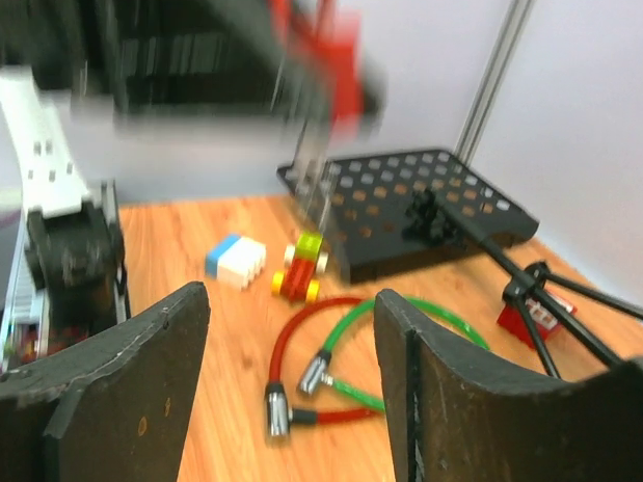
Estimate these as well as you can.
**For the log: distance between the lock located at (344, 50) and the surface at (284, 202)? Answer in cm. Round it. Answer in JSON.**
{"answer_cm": 66}

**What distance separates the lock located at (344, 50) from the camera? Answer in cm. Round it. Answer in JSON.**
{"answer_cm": 13}

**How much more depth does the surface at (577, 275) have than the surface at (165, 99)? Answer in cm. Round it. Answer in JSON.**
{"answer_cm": 61}

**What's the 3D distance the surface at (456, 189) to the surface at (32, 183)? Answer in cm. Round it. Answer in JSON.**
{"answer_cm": 67}

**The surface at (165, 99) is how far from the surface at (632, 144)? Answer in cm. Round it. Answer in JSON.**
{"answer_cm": 76}

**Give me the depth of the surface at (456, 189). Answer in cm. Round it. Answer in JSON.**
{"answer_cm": 83}

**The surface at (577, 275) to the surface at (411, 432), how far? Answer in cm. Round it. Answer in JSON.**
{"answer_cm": 79}

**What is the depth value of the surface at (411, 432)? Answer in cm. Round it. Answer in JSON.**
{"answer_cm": 9}

